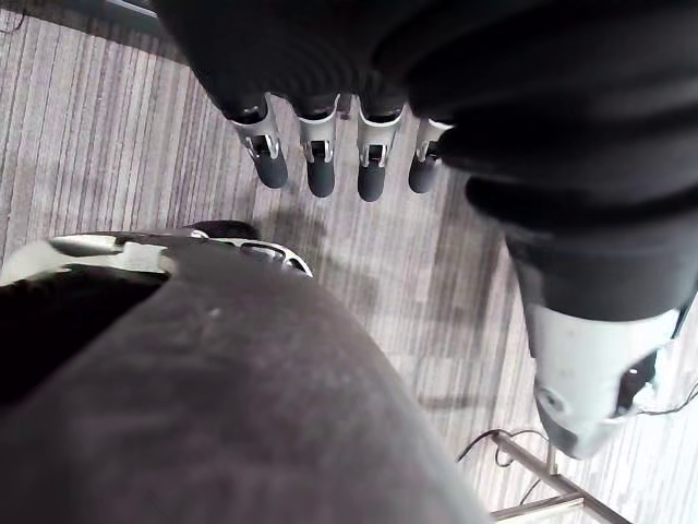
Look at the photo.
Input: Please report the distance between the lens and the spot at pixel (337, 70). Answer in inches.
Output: That's 3 in.
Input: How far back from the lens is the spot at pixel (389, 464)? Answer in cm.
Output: Approximately 7 cm.
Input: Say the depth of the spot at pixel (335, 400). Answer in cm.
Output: That's 8 cm.
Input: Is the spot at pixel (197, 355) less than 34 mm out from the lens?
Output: No
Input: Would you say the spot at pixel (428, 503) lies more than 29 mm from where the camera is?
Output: Yes
